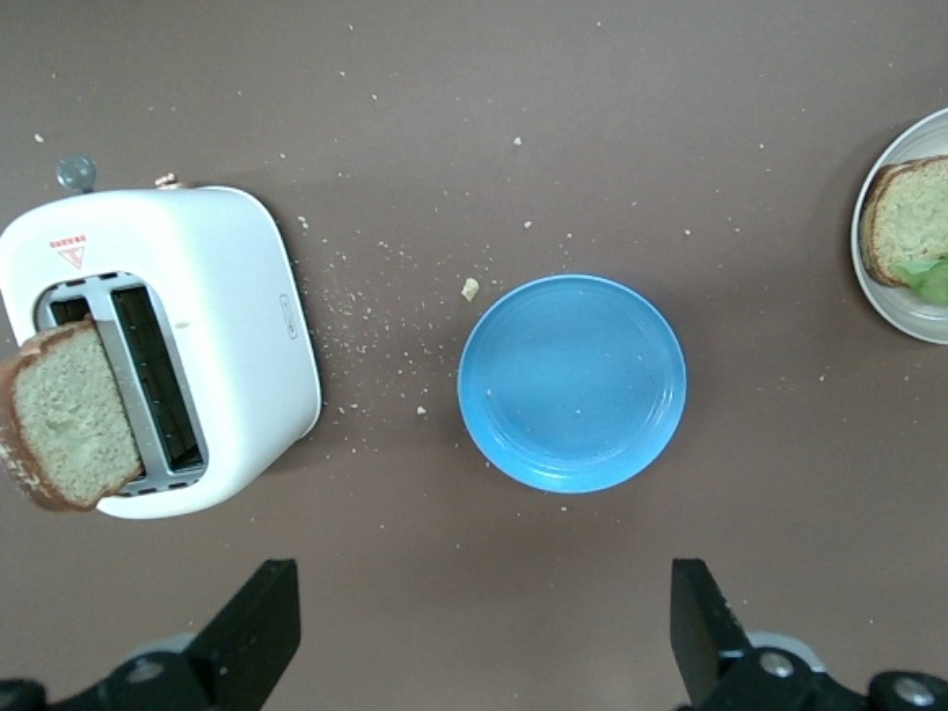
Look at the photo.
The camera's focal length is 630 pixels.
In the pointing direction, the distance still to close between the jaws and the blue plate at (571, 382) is 40cm.
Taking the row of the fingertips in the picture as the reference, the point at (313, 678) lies below it.
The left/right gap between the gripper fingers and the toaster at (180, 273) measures 21cm left.
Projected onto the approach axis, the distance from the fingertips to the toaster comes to 24cm.
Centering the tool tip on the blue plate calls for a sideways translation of 5cm right.
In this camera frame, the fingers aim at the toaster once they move up.
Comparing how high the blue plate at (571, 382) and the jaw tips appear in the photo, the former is higher.
